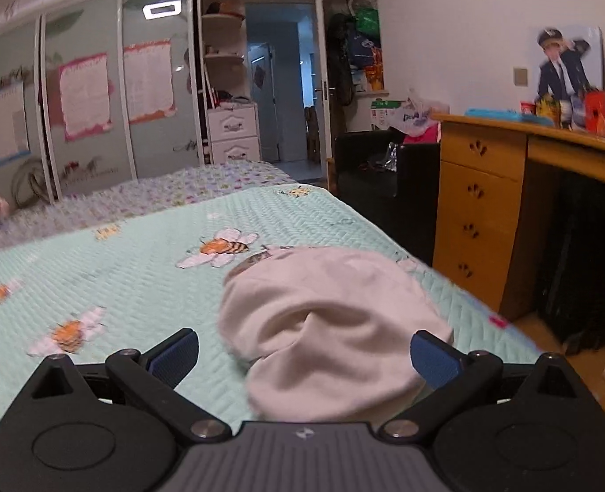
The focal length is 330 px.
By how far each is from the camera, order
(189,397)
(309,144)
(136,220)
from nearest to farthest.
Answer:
(189,397) < (136,220) < (309,144)

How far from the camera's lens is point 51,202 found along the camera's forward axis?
6.774ft

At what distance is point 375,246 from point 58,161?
2565 millimetres

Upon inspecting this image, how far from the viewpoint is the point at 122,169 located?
7.253 feet

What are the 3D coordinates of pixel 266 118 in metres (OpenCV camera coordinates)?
(-0.453, -1.575, 3.857)

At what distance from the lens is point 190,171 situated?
1.555 meters

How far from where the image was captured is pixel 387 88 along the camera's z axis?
2221 millimetres

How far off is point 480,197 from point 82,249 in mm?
1245

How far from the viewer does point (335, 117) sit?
2731 millimetres

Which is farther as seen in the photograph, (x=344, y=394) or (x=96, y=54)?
(x=96, y=54)

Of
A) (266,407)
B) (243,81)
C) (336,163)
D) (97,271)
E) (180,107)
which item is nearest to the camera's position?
(266,407)

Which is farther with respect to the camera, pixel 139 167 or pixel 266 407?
pixel 139 167

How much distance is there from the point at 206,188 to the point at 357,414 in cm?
108.8

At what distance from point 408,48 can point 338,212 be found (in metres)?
1.808

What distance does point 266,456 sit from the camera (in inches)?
1.89

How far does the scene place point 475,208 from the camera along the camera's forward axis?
1061 mm

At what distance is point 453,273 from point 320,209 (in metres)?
0.771

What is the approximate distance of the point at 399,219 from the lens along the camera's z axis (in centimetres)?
132.1

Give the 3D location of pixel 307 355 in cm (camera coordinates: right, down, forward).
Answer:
(0.3, 7.7, 22.3)

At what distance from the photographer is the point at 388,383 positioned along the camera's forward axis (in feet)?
0.707

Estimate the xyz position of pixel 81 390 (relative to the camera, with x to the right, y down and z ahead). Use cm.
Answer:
(-5.3, 3.4, 6.1)

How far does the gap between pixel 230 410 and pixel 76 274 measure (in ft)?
1.709

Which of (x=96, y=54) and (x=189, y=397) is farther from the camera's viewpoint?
(x=96, y=54)
